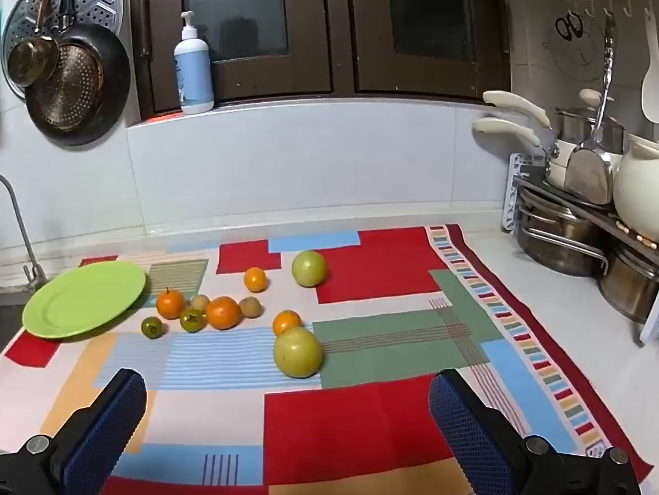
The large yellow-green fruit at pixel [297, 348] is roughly 1.9 in across.
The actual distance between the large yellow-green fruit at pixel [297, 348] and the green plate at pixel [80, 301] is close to 14.9 in.
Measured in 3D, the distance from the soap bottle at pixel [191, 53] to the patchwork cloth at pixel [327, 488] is 23.8 in.
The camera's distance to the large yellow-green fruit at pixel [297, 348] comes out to 12.6 in.
